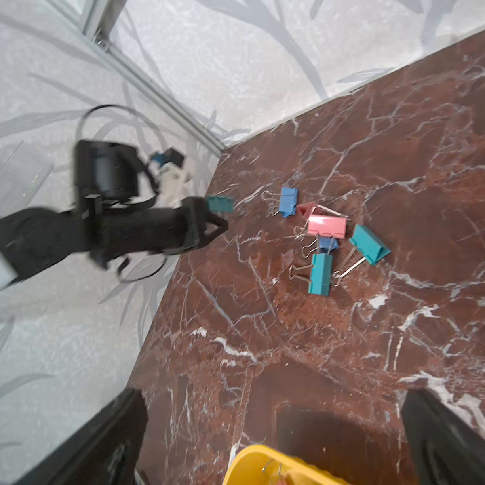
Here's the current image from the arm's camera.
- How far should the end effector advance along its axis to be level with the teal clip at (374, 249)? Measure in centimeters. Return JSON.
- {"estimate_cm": 23.0}
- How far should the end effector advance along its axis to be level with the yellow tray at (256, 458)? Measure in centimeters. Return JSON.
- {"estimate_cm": 9.2}
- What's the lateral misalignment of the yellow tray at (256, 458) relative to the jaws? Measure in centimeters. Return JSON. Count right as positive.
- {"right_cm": -1.8}
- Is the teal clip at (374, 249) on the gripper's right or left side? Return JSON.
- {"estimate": "right"}
